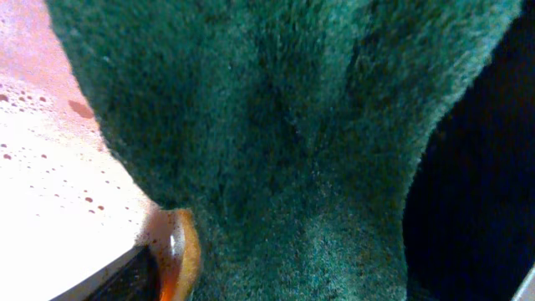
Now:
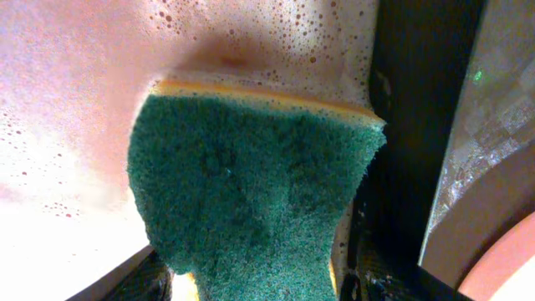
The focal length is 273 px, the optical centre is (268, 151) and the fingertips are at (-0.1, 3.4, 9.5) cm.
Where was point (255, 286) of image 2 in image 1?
[282, 232]
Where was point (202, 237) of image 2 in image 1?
[198, 141]
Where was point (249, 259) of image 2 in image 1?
[275, 189]
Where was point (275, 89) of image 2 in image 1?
out of view
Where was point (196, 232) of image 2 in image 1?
[187, 129]
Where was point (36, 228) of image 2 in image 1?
out of view
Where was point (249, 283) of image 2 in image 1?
[274, 226]
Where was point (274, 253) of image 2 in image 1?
[312, 184]
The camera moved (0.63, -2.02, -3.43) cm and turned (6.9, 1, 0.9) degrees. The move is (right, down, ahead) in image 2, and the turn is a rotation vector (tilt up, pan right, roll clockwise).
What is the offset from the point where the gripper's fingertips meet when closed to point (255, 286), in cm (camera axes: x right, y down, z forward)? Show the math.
In image 1: (282, 232)
Lens distortion: small
With the camera's turn undone = (282, 232) rotated by (-6.9, -1, -0.9) degrees = (279, 269)
Disparity in x = 279 - 255 = 24 px
Pixels from centre = 279 - 268 = 11 px
Depth = (focal length * move right - pixels from centre * move ahead) / disparity = (273 * 0.63 - 11 * (-3.43)) / 24 = (171.99 - (-37.73)) / 24 = 209.72 / 24 = 8.7 cm
Right of the camera = (x - centre x) * depth / focal length = (255 - 268) * 8.7 / 273 = -0.4 cm
Down from the camera = (y - centre y) * depth / focal length = (286 - 151) * 8.7 / 273 = 4.3 cm
From the fingertips = (right, down, depth) - fingertips = (-0.4, 4.3, 8.7) - (-0.1, 3.4, 9.5) = (-0.3, 0.9, -0.8) cm
Between the fingers? yes
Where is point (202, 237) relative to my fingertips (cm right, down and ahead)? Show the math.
In image 1: (198, 141)
Lens distortion: small
With the camera's turn undone = (198, 141) rotated by (-6.9, -1, -0.9) degrees = (193, 175)
Disparity in y = 175 - 237 = -62 px
Pixels from centre = 175 - 151 = 24 px
Depth = (focal length * move down - pixels from centre * move ahead) / disparity = (273 * (-2.02) - 24 * (-3.43)) / (-62) = (-551.46 - (-82.32)) / (-62) = -469.14 / (-62) = 7.6 cm
Right of the camera = (x - centre x) * depth / focal length = (202 - 268) * 7.6 / 273 = -1.8 cm
Down from the camera = (y - centre y) * depth / focal length = (237 - 151) * 7.6 / 273 = 2.4 cm
From the fingertips = (right, down, depth) - fingertips = (-1.8, 2.4, 7.6) - (-0.1, 3.4, 9.5) = (-1.7, -1.0, -1.9) cm
Between the fingers? maybe
